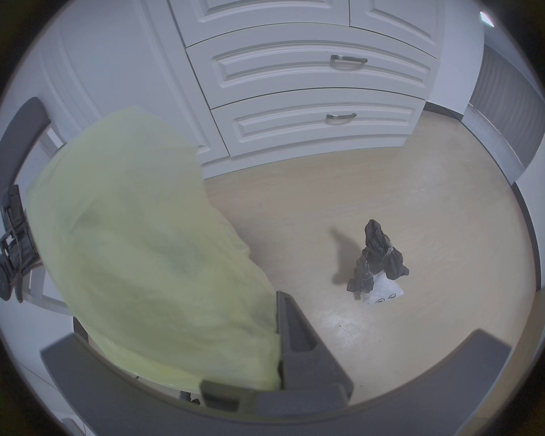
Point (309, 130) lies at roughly forty-four centimetres from the camera.
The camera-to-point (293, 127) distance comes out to forty-three centimetres.
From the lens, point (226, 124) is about thirty-nine centimetres away.
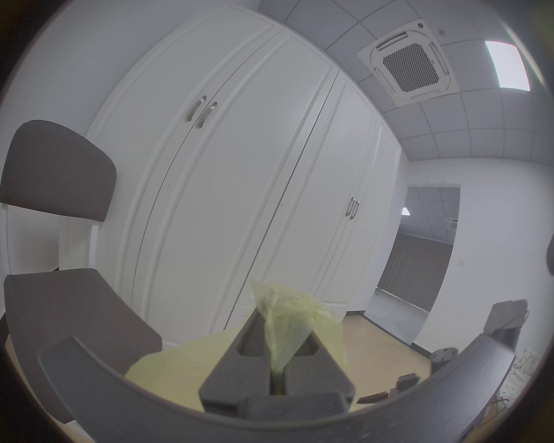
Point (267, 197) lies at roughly fifty-five centimetres from the camera.
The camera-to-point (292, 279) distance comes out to sixty-five centimetres.
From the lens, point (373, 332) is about one hundred fifty-two centimetres away.
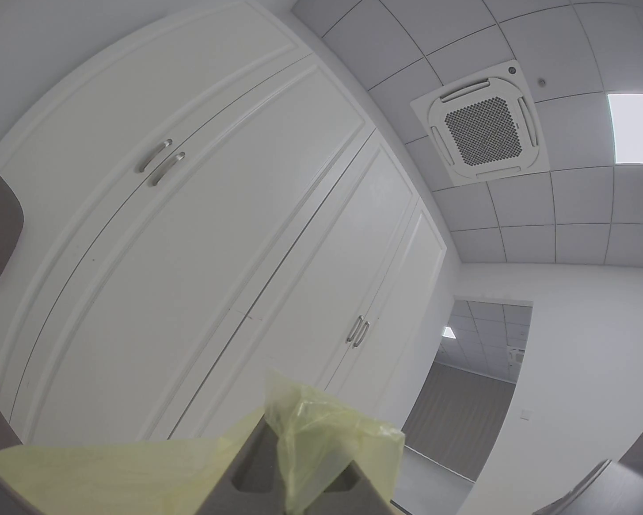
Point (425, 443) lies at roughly four hundred seventy-four centimetres from the camera.
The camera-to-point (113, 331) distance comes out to thirty-six centimetres.
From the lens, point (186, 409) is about forty-four centimetres away.
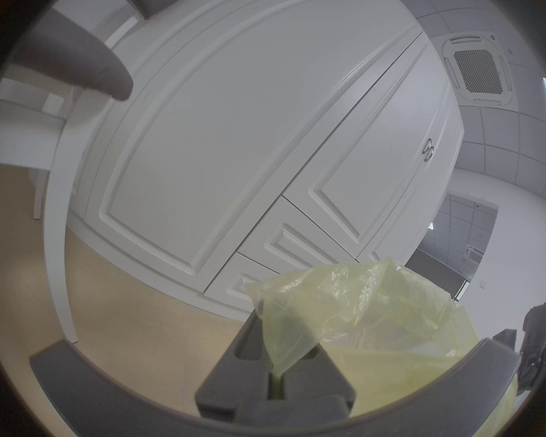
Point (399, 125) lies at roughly thirty-nine centimetres from the camera.
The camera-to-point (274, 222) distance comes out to thirty-eight centimetres.
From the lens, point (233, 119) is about twenty-eight centimetres away.
